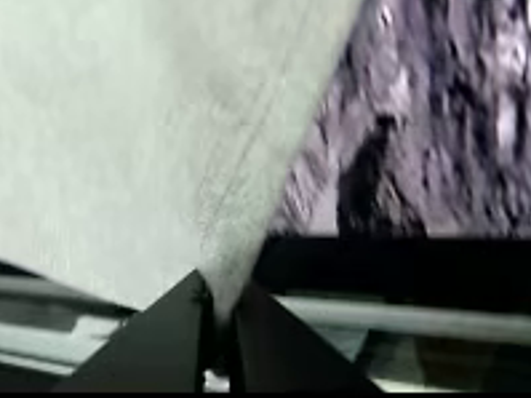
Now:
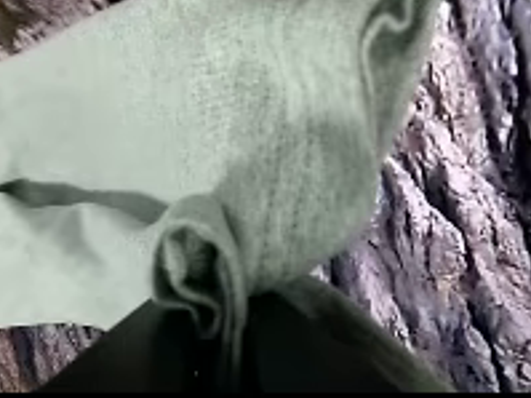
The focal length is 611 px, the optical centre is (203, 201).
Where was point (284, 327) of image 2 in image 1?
on the gripper
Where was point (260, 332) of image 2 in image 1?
on the gripper
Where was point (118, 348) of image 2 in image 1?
on the gripper
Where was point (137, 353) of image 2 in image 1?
on the gripper
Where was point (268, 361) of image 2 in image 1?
on the gripper
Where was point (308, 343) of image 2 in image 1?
on the gripper
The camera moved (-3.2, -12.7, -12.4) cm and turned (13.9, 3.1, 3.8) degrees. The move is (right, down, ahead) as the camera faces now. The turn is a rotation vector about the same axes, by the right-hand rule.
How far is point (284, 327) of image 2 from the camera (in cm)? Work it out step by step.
In image 1: it moves with the camera, so can't triangulate
Estimated depth: about 12.4 cm
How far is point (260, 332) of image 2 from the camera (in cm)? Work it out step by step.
In image 1: it moves with the camera, so can't triangulate
Estimated depth: about 12.4 cm
